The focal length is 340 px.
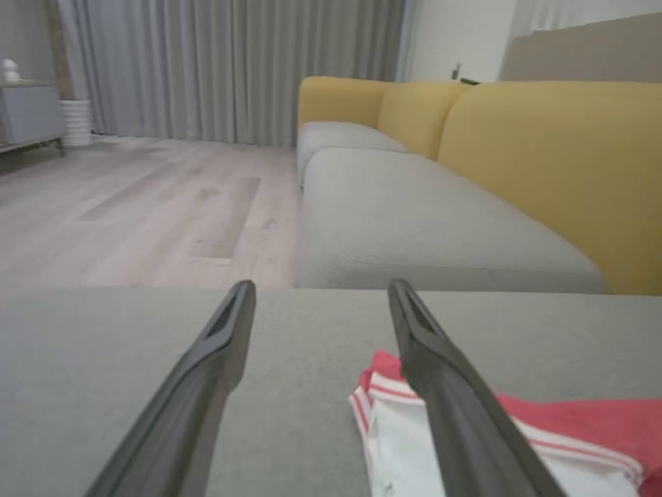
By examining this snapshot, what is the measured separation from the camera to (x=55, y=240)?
1.22 m

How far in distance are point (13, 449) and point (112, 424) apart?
0.06 meters

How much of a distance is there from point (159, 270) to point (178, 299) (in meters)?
0.84

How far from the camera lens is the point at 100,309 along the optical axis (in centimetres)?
33.5

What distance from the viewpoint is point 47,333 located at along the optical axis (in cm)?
29.2

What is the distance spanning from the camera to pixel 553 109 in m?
0.90

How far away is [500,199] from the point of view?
97.0cm

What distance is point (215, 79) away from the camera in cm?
322.1

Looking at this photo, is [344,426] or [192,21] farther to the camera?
[192,21]

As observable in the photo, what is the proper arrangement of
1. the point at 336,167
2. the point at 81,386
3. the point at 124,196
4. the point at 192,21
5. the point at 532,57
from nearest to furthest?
the point at 81,386 → the point at 336,167 → the point at 532,57 → the point at 124,196 → the point at 192,21

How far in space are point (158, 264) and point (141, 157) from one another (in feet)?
5.92

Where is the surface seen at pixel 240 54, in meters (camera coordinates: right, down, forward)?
(-0.846, -1.804, 3.161)

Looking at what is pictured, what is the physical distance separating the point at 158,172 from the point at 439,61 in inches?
80.08

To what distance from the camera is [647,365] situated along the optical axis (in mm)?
310

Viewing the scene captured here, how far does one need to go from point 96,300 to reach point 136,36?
363.3 centimetres

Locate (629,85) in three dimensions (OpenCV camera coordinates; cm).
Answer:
(67.8, -37.1, 76.8)

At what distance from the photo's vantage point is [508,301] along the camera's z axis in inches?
16.35

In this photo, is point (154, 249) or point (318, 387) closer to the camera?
point (318, 387)

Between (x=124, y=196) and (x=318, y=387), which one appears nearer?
(x=318, y=387)

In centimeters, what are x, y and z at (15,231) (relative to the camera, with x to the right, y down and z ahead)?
(-124.4, -6.9, 125.5)

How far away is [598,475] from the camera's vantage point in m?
0.18

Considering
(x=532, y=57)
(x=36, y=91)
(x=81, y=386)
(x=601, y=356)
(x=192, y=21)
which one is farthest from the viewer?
(x=192, y=21)

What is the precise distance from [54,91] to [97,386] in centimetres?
281.0
